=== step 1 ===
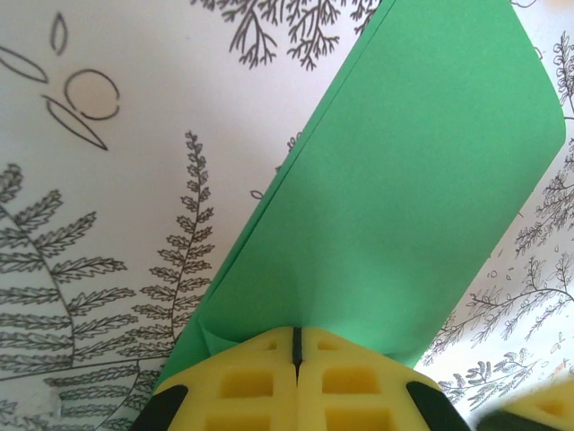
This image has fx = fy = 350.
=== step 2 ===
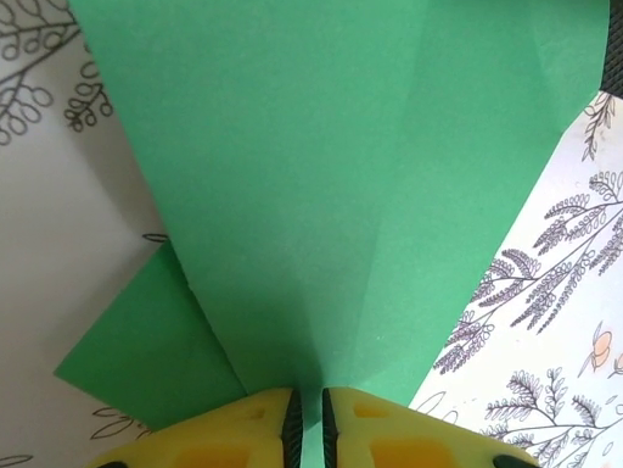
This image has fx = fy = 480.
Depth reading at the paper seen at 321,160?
The depth is 7.9 centimeters.

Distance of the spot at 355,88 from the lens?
Depth: 7.8 centimeters.

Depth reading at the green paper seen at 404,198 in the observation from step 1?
I'd say 9.6 centimeters.

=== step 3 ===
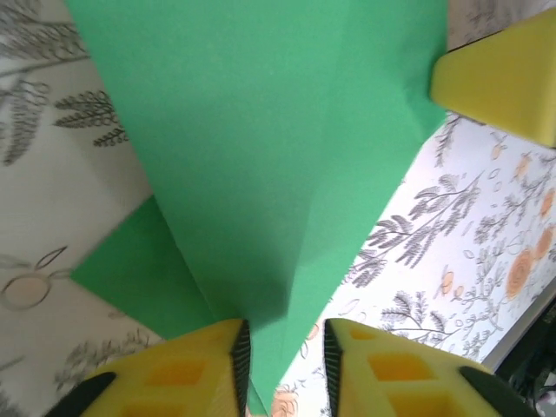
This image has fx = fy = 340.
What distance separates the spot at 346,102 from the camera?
Roughly 10.5 centimeters from the viewpoint.

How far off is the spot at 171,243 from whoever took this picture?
It's roughly 8.9 centimeters from the lens.

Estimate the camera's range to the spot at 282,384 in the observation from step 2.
I'd estimate 8.9 centimeters.

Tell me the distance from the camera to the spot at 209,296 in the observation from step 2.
The camera is 7.7 centimeters from the spot at 209,296 in the observation from step 2.

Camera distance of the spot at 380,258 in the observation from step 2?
Around 9.2 centimeters.

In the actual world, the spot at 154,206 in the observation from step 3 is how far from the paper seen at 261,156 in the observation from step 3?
Best guess: 3.1 centimeters.

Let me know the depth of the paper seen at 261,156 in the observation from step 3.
The paper seen at 261,156 in the observation from step 3 sits about 9.4 centimeters away.

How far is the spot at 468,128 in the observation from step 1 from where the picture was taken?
Approximately 9.8 centimeters.

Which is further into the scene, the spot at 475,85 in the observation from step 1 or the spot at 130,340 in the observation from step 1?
Looks like the spot at 475,85 in the observation from step 1.

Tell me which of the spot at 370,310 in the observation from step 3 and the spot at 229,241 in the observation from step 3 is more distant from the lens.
That's the spot at 370,310 in the observation from step 3.

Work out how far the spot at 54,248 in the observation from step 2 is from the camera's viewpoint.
6.4 centimeters from the camera.

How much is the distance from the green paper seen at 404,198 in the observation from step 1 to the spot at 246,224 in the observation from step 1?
About 4.6 centimeters.

